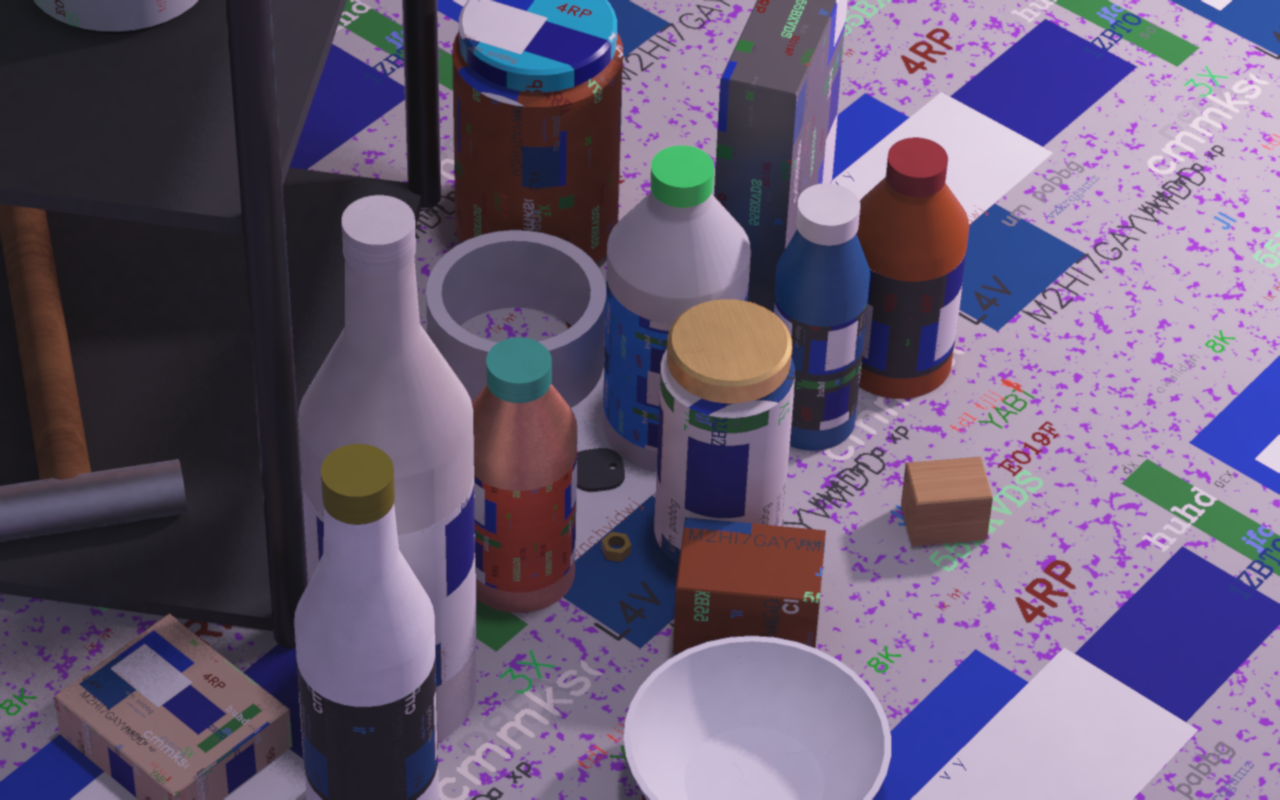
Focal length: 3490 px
Input: between the bottle at pixel x=365, y=646 and the jar at pixel x=538, y=120 which is further from camera
Output: the jar
Input: Estimate the camera's range to the key at pixel x=599, y=470.
Output: roughly 175 cm
Input: Work out how much farther the surface at x=861, y=50 lies from the camera than the surface at x=795, y=661 does.
Output: roughly 36 cm
Input: Does the camera see the surface at x=254, y=358 from a shorter distance than the surface at x=309, y=258? Reply YES or NO.
Output: YES
Input: Camera distance of the surface at x=243, y=436?
Output: roughly 175 cm
Input: How far is the surface at x=39, y=535 from where the picture was taken?
Output: roughly 169 cm
